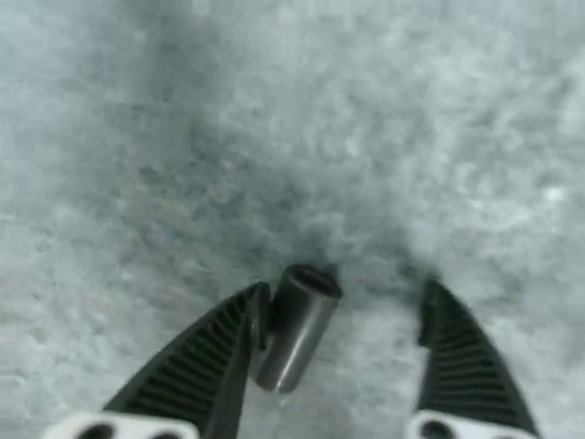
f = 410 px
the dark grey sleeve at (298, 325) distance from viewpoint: 4.5 inches
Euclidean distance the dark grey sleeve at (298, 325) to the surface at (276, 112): 2.4 inches
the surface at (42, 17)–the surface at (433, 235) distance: 5.3 inches
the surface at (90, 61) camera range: 4.9 inches
